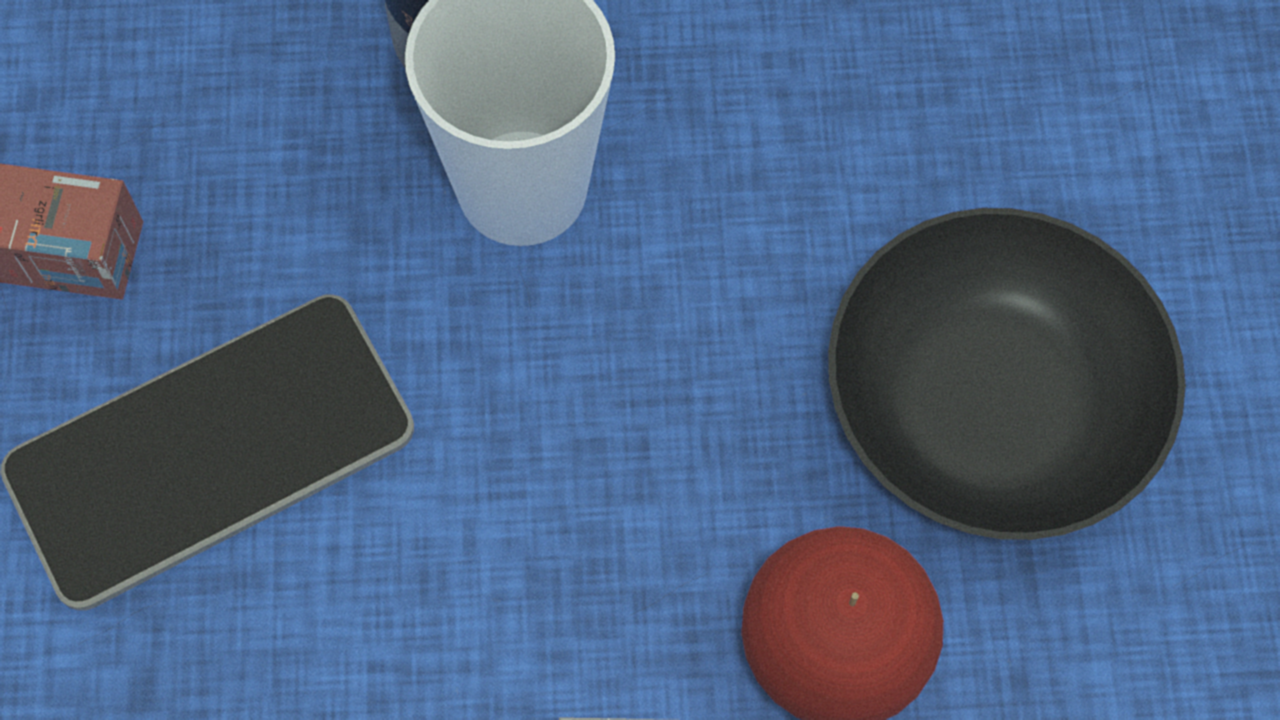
Q: please estimate depth for the cup at <513, 97>
I need it in m.
A: 0.880
Q: I want to know how far the bowl at <1006, 373> is from the camera. I need it in m.
A: 0.862
Q: How far does the camera sit from the spot at pixel <607, 0>? I need it in m.
A: 0.934
